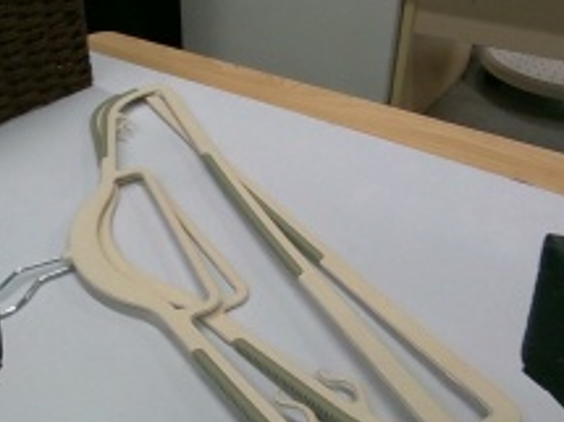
Prompt: How far is the surface at (179, 77) from the surface at (140, 103) in cm? Digits only.
Response: 9.7

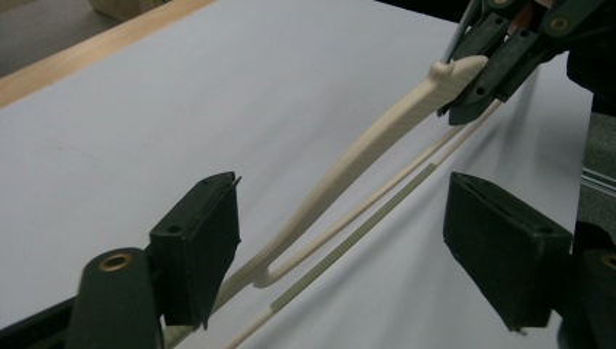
Prompt: How far is the surface at (154, 162) from the surface at (331, 304) in cm? Digits only.
Response: 18.9

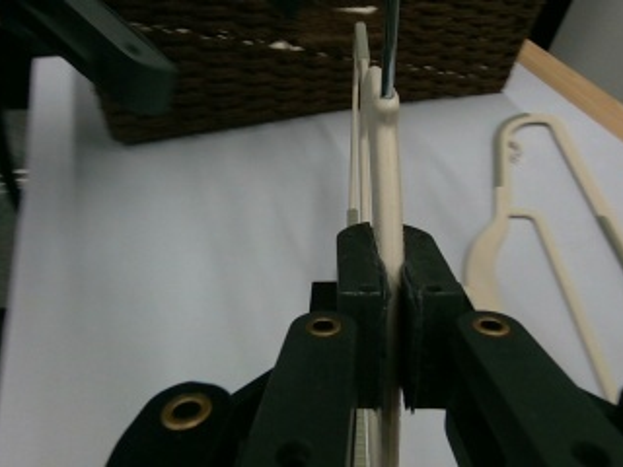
Prompt: How far is the surface at (12, 417) from the surface at (329, 374) in cm? Digits only.
Response: 21.8

